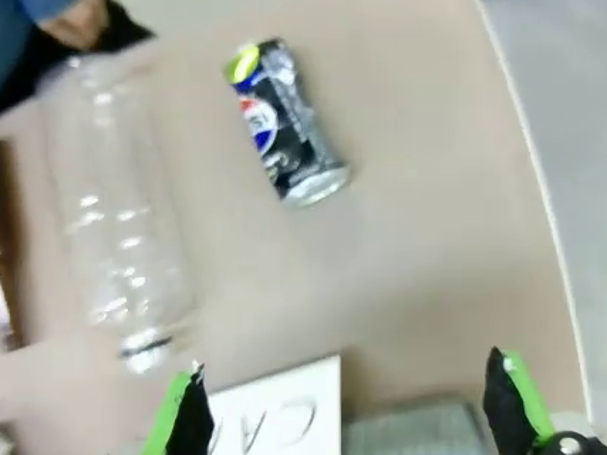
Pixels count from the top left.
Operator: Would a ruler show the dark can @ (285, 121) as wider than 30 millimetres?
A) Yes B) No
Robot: A
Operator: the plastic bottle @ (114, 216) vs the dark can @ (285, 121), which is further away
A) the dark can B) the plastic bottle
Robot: B
